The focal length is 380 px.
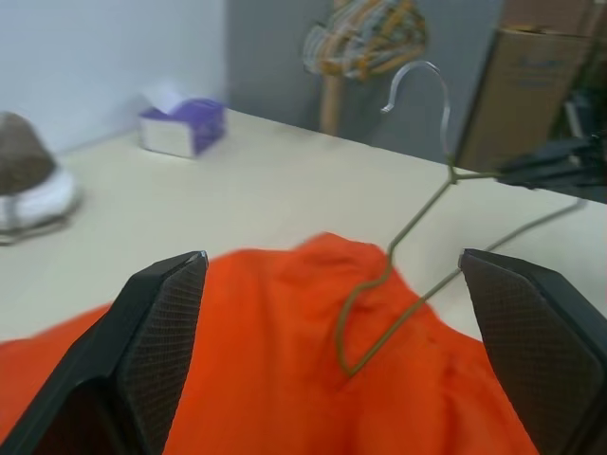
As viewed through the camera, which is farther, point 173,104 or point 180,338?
point 173,104

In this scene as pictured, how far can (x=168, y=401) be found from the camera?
0.074 meters

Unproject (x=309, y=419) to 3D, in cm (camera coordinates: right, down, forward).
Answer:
(0.4, 11.2, 22.1)

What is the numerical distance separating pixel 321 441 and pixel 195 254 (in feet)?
0.544

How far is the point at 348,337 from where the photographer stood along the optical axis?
271 mm

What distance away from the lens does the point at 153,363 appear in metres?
0.068

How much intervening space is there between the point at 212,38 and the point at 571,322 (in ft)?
2.963

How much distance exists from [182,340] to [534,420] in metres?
0.075

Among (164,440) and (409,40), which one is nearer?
(164,440)

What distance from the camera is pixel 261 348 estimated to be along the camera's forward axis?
0.252 meters

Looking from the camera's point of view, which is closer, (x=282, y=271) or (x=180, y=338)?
(x=180, y=338)

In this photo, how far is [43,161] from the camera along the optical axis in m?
0.421

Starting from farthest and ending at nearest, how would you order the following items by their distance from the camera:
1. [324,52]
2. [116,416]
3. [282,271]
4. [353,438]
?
[324,52] → [282,271] → [353,438] → [116,416]

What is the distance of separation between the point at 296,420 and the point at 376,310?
0.110 metres

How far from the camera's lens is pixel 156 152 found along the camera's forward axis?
0.631m

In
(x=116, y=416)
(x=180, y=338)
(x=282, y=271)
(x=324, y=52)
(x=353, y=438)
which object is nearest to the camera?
(x=116, y=416)

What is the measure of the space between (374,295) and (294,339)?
85mm

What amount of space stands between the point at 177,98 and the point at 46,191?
298 millimetres

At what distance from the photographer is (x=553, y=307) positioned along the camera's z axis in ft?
0.222

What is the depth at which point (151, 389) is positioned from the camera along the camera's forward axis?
0.067m

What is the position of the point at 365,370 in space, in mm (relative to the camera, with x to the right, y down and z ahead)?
(42, 94, 252)

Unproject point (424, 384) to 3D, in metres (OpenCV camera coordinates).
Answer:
(0.081, 0.102, 0.248)

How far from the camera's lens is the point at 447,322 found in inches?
13.21
